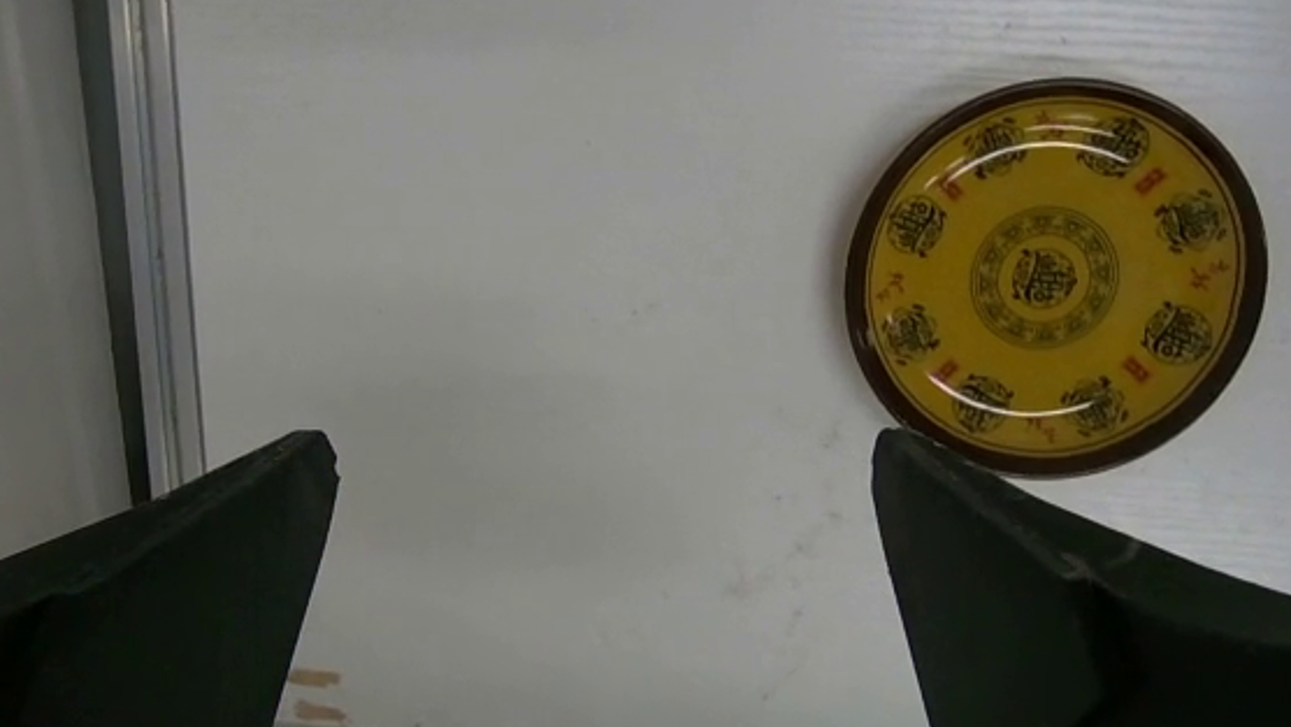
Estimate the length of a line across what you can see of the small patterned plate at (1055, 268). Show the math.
Actual size ≈ 14.8 cm
Edges: (877, 184), (1236, 364)
Apparent size = √((1236 − 877)² + (364 − 184)²) = 402 px
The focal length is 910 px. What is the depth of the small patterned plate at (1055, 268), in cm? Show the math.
Depth = focal length × actual size ÷ apparent size = 910 × 14.8 ÷ 402 = 33.5 cm
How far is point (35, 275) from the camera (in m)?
0.424
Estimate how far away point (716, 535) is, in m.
0.391
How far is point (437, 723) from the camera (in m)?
0.427
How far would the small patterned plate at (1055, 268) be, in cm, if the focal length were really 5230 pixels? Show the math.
Depth = focal length × actual size ÷ apparent size = 5230 × 14.8 ÷ 402 = 192.5 cm
